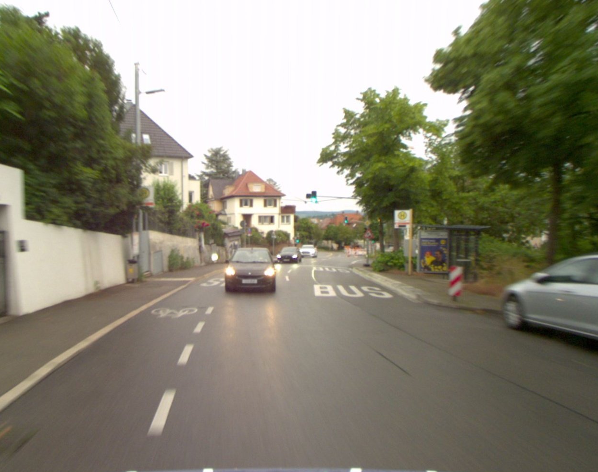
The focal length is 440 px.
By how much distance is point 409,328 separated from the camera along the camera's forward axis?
30.2 feet

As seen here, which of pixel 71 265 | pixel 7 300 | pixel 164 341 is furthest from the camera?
pixel 71 265

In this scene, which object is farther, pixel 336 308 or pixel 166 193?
pixel 166 193

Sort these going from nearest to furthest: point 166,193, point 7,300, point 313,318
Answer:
point 7,300 < point 313,318 < point 166,193

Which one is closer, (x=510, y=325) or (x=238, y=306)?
(x=510, y=325)

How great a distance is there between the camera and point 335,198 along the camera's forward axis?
129 ft

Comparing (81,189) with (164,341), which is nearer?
(164,341)

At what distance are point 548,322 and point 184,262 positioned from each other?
61.7 feet

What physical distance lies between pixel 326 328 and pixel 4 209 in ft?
22.4

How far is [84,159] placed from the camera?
1082cm

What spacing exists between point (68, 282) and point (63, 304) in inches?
30.2

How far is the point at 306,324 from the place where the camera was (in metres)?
9.21

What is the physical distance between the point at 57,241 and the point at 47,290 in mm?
1453

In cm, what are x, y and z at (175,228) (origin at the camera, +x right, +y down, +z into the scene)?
(-698, -43, 2307)

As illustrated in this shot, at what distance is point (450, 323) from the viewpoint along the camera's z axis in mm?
10144

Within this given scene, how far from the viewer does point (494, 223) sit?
31809 mm

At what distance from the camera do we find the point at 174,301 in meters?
12.2

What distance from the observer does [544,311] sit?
8181 mm

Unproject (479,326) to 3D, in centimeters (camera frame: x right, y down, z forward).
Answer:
(355, 192, 1012)

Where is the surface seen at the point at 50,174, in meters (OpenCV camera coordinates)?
(-6.56, -1.64, 10.41)

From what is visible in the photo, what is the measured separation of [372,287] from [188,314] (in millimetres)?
10010

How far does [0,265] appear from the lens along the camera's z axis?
774cm

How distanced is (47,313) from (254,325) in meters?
4.79
